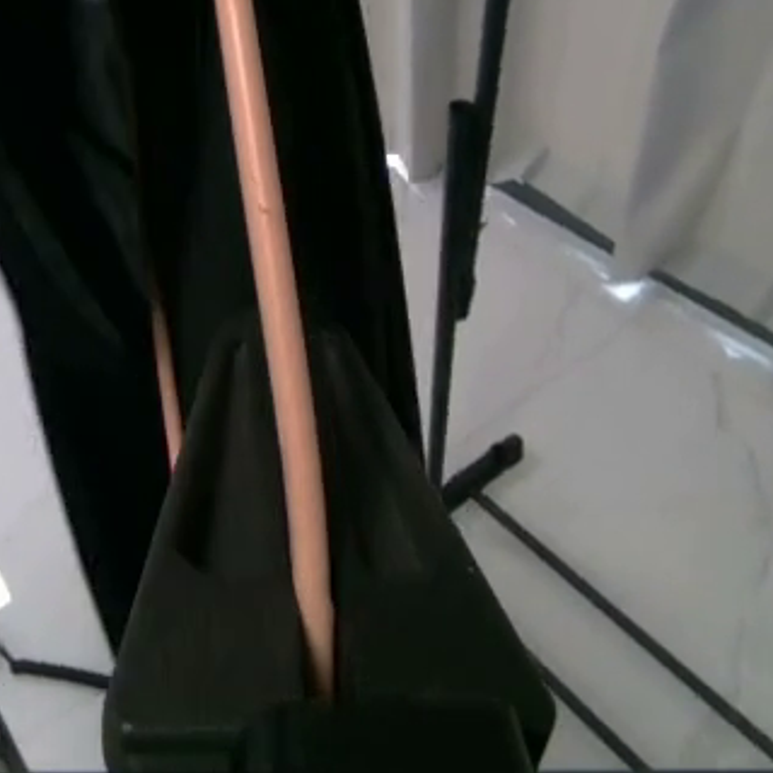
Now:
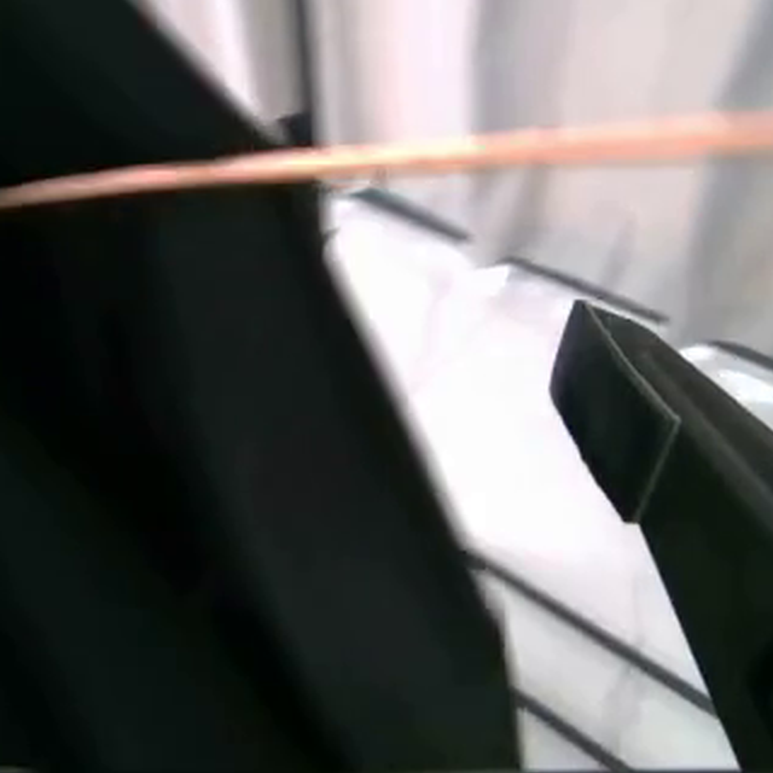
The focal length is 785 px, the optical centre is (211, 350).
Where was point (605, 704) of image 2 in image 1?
[681, 749]
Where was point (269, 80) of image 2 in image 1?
[429, 56]
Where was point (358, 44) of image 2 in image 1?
[531, 29]
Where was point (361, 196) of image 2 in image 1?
[504, 188]
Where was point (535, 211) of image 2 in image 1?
[693, 228]
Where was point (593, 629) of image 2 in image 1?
[682, 669]
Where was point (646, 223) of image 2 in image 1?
out of view
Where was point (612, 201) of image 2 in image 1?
out of view
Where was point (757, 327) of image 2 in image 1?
out of view
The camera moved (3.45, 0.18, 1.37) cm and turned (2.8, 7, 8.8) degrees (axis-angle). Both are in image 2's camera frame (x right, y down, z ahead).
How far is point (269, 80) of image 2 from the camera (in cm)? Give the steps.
Match in image 1: (429, 56)
Lens distortion: small
Corrected for the turn = (429, 56) rotated by (-2.8, -7, -8.8) degrees = (284, 84)
Shift in x = 284 - 269 = 15 px
Pixels from centre = 284 - 211 = 73 px
Depth = (focal length · move right - pixels from centre · move ahead) / shift = (785 · 3.45 - 73 · 1.37) / 15 = (2708.25 - 100.01) / 15 = 2608.24 / 15 = 173.9 cm
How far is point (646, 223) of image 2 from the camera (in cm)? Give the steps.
Match in image 1: out of view, so can't triangulate
Estimated depth ≈ 139.0 cm
